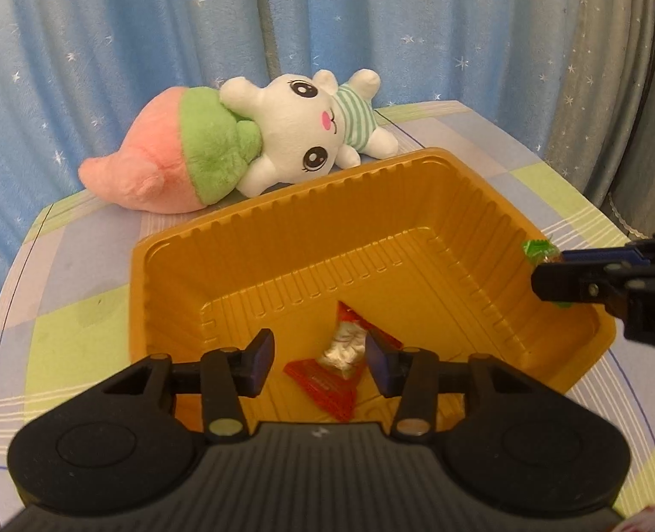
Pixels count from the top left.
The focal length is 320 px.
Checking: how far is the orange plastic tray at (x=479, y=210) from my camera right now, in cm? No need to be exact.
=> 23
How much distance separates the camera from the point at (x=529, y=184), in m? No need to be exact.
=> 0.33
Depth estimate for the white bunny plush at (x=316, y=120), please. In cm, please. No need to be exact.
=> 29
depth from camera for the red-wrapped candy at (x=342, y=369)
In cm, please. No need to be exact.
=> 18
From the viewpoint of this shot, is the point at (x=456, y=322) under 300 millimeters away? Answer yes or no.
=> Yes.
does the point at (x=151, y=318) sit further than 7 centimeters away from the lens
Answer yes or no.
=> Yes.
